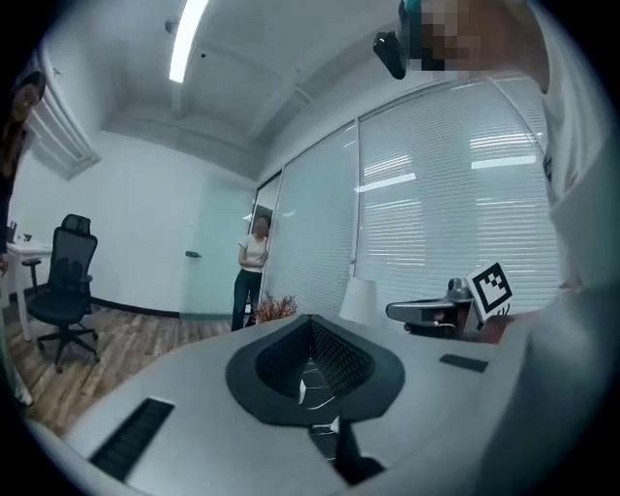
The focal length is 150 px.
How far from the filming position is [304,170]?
56.62 inches

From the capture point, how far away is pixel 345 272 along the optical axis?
2.818 feet

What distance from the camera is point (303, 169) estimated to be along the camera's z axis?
145.6 cm

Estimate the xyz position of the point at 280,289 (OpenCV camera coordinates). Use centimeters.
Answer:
(-27.4, 41.4, 133.9)

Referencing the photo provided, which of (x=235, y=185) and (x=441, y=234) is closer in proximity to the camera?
(x=441, y=234)

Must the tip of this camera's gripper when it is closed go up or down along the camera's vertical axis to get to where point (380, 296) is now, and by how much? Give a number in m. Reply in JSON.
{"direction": "down", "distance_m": 0.209}

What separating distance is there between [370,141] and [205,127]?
2884 mm

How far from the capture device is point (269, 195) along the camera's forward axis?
7.411 feet

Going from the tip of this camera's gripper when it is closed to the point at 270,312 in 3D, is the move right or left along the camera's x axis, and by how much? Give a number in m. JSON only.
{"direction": "left", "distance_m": 0.161}

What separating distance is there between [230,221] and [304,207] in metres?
1.560

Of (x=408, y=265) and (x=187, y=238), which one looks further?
(x=187, y=238)

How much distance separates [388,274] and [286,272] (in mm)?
888

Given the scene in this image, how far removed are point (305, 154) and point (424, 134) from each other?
1.209 m

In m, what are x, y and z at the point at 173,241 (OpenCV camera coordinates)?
(-1.939, -0.054, 1.657)

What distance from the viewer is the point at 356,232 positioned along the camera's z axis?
842mm

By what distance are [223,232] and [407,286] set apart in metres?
2.433

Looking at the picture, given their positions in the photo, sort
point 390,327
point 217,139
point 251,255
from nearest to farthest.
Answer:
point 390,327 < point 251,255 < point 217,139

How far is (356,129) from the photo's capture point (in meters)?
0.990

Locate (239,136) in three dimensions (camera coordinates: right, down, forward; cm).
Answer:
(-136.8, -215.4, 232.6)

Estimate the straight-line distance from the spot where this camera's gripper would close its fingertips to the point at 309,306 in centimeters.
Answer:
99.3

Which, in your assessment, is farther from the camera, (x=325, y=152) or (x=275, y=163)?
(x=275, y=163)

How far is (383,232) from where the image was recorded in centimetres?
73.8

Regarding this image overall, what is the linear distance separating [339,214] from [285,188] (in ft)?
3.154

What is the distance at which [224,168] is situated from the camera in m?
2.153

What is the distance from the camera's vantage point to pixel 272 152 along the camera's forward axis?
7.799ft

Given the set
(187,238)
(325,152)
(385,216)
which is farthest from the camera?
(187,238)

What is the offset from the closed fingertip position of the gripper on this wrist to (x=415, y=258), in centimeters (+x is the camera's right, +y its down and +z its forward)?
(48.6, 0.6, 48.8)
